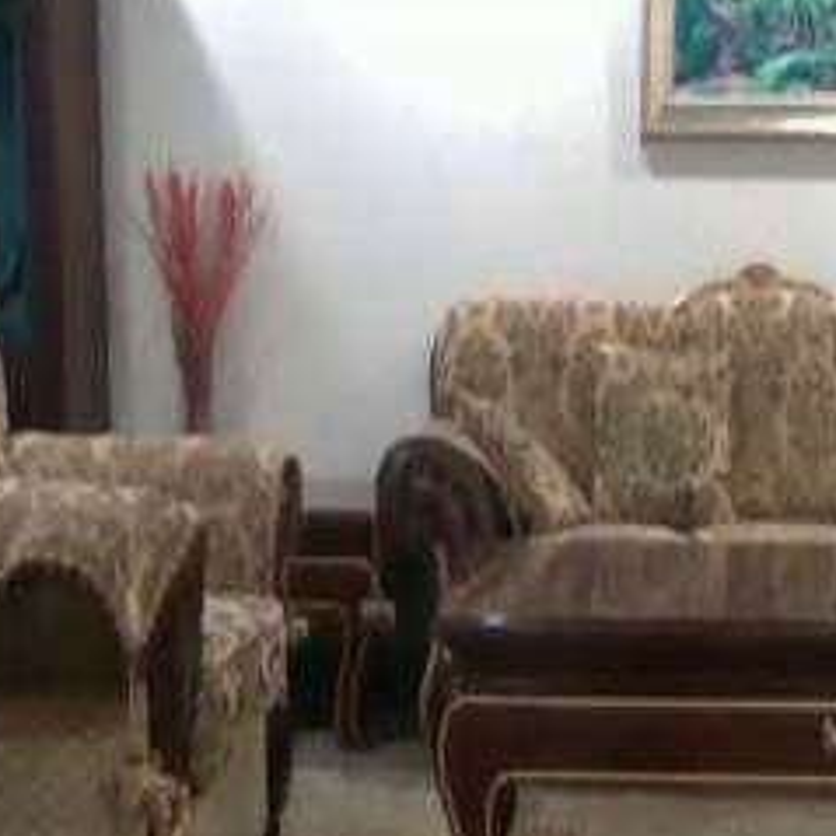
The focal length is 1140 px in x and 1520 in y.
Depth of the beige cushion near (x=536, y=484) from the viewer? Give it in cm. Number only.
299.2
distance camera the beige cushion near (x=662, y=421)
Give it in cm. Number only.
328.6
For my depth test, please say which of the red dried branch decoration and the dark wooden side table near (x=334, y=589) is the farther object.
red dried branch decoration
